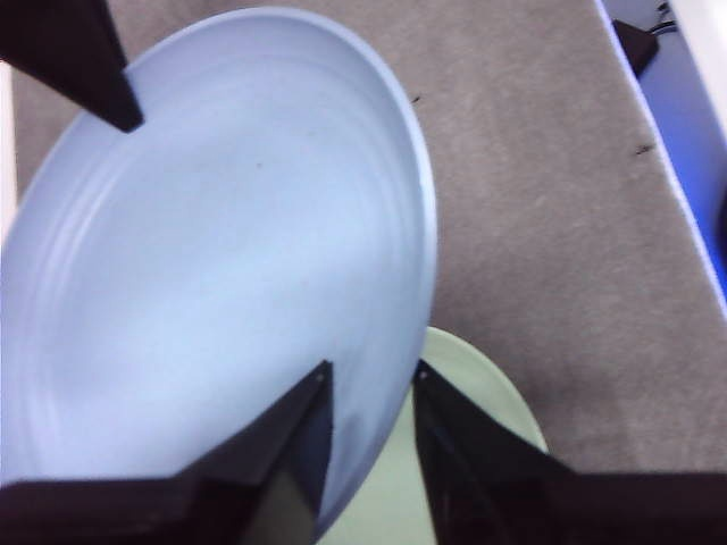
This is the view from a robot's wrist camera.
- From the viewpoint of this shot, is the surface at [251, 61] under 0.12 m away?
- No.
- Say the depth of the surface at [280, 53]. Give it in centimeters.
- 16 cm or so.
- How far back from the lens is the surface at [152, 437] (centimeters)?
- About 17 cm.
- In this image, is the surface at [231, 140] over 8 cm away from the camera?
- Yes.
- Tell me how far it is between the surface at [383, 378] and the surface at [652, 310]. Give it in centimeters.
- I'd say 21 cm.
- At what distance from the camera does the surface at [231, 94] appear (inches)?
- 7 in or so.
